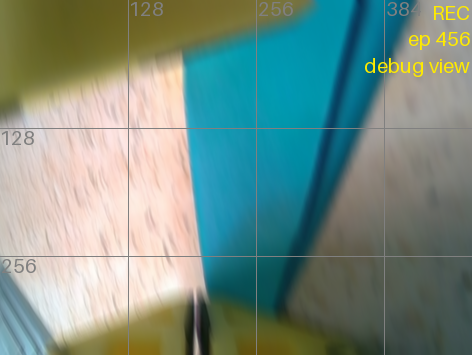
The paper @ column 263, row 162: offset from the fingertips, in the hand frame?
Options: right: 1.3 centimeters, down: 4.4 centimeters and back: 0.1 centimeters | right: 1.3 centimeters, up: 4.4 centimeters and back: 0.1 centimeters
right: 1.3 centimeters, up: 4.4 centimeters and back: 0.1 centimeters
